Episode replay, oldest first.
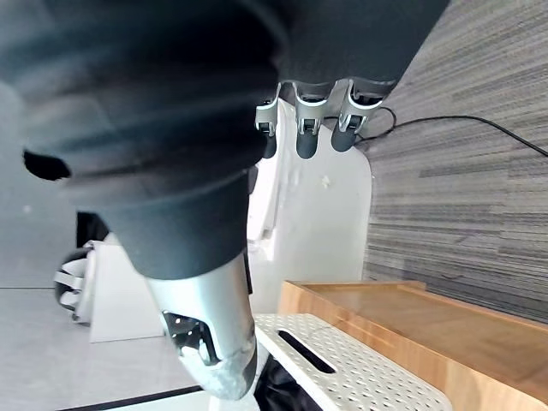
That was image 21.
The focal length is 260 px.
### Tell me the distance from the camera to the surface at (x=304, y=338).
By my estimate, the surface at (x=304, y=338) is 31.8 cm from the camera.

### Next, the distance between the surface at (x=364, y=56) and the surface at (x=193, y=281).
The estimated distance from the surface at (x=193, y=281) to the surface at (x=364, y=56) is 7.6 cm.

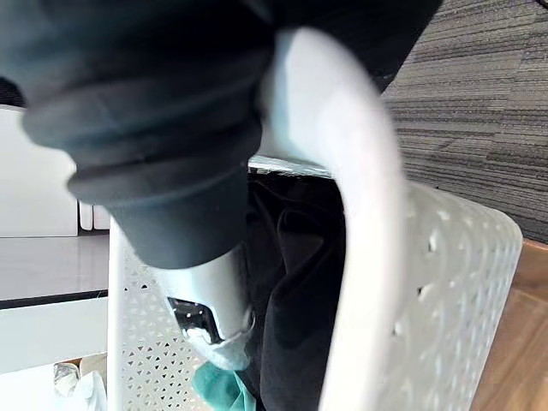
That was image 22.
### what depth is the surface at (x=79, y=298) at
Seen from the camera, the surface at (x=79, y=298) lies at a depth of 31.1 cm.

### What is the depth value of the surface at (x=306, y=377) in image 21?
The camera sees the surface at (x=306, y=377) in image 21 at a depth of 23.8 cm.

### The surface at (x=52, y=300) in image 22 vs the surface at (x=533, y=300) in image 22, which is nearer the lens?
In the depth comparison of the surface at (x=52, y=300) in image 22 and the surface at (x=533, y=300) in image 22, the closer one is the surface at (x=533, y=300) in image 22.

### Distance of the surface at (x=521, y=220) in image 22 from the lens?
In camera coordinates, the surface at (x=521, y=220) in image 22 has a depth of 44.4 cm.

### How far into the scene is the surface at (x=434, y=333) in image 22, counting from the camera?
From where the picture was taken, the surface at (x=434, y=333) in image 22 is about 6.9 cm away.

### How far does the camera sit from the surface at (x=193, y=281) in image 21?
The surface at (x=193, y=281) in image 21 is at a depth of 7.1 cm.

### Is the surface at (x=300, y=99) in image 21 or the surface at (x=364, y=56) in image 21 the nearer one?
Looking at the surface at (x=300, y=99) in image 21 and the surface at (x=364, y=56) in image 21, what sits nearer the lens is the surface at (x=364, y=56) in image 21.

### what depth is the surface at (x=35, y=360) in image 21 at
The depth of the surface at (x=35, y=360) in image 21 is 42.2 cm.

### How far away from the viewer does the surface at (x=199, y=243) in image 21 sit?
The distance between the camera and the surface at (x=199, y=243) in image 21 comes out to 6.5 cm.

